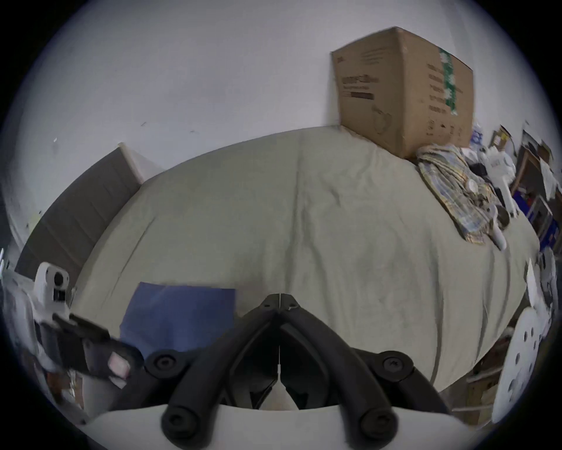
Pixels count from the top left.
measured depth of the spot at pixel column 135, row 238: 42.2 centimetres
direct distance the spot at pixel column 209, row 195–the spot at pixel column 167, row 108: 82.6 centimetres
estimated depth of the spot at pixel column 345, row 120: 82.1 centimetres
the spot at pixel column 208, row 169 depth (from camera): 67.5 centimetres
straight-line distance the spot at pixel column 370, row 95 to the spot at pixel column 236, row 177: 66.1 centimetres
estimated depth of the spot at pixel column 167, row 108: 70.4 centimetres
